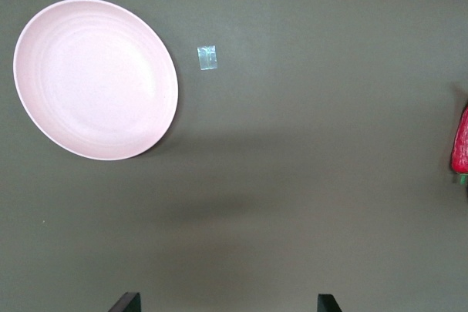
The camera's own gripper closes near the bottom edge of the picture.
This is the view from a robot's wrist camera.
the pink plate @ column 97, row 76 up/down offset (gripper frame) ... 7.5 in up
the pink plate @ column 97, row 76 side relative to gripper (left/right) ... left
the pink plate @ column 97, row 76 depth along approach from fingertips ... 9.9 in
